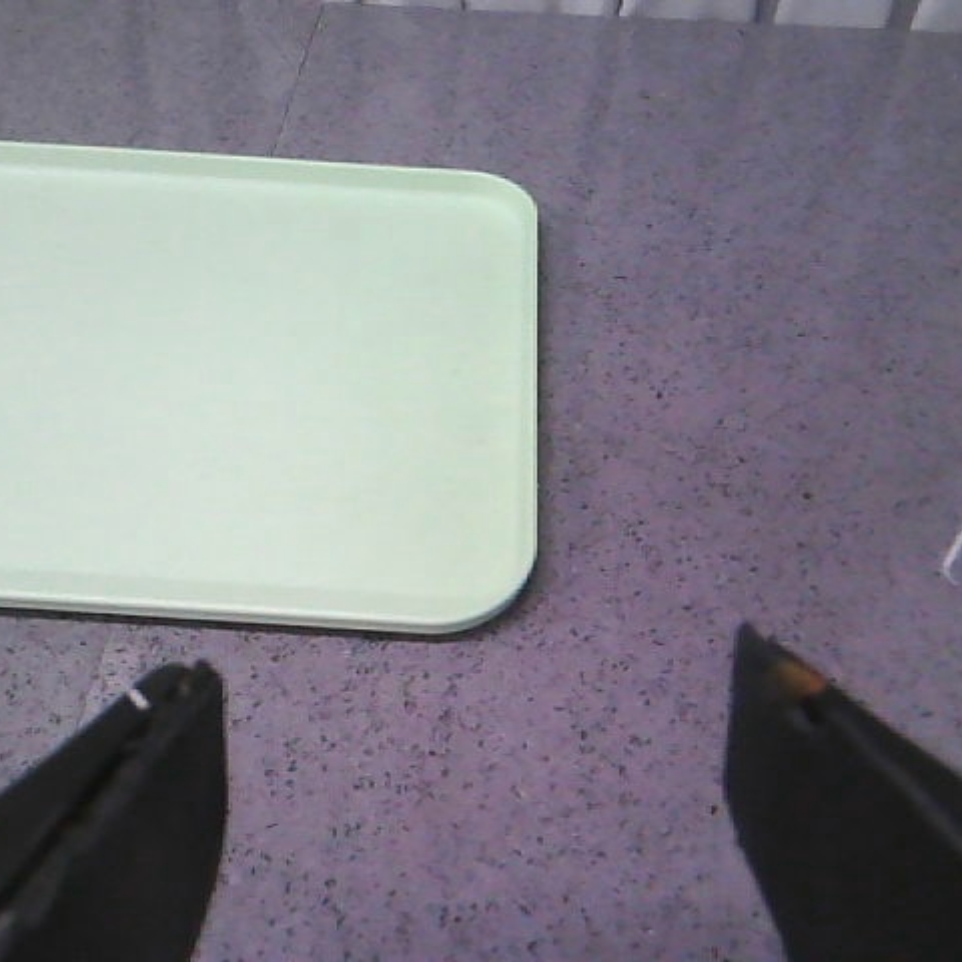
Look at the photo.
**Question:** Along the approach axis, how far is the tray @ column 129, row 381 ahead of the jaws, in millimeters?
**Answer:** Approximately 271 millimeters.

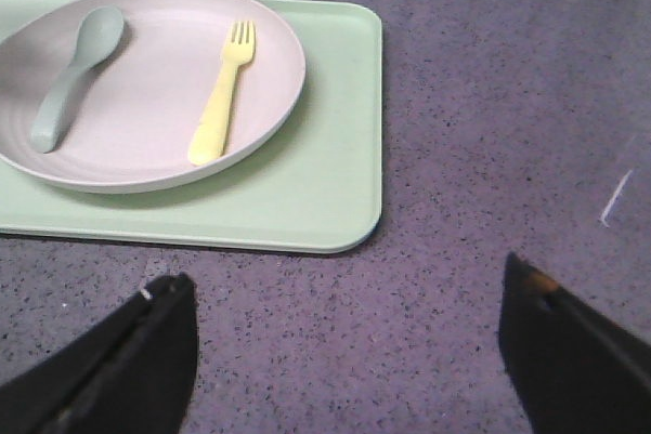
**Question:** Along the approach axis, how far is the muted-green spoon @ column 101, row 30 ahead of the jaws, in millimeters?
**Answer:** Approximately 355 millimeters.

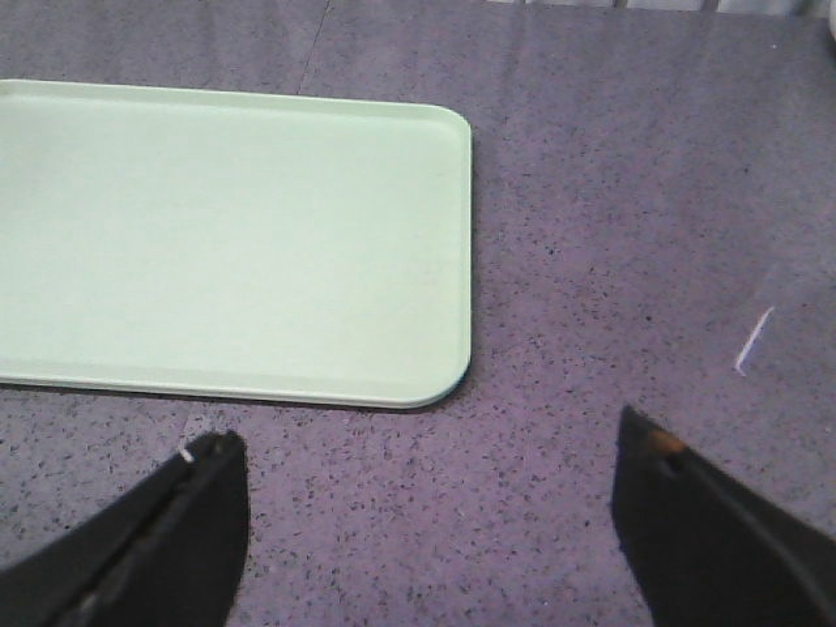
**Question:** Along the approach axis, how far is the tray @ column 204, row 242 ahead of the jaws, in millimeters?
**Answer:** Approximately 271 millimeters.

